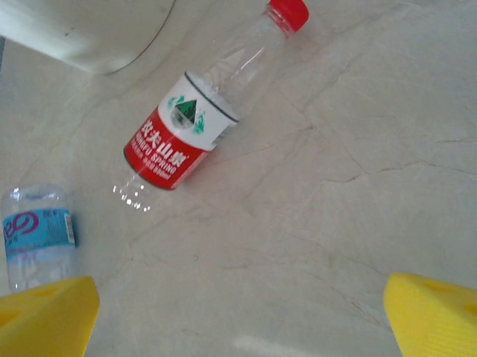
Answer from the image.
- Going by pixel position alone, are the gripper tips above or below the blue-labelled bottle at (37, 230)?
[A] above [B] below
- [B] below
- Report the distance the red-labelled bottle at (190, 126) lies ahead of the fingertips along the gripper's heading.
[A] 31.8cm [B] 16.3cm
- [B] 16.3cm
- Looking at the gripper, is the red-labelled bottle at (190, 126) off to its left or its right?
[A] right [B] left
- [B] left
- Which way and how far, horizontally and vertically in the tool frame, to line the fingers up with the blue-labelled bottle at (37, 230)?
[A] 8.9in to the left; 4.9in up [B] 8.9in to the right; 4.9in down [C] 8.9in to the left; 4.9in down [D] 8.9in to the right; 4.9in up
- [C] 8.9in to the left; 4.9in down
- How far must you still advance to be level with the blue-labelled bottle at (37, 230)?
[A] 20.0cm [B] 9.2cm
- [A] 20.0cm
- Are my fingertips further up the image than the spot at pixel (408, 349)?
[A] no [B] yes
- [B] yes
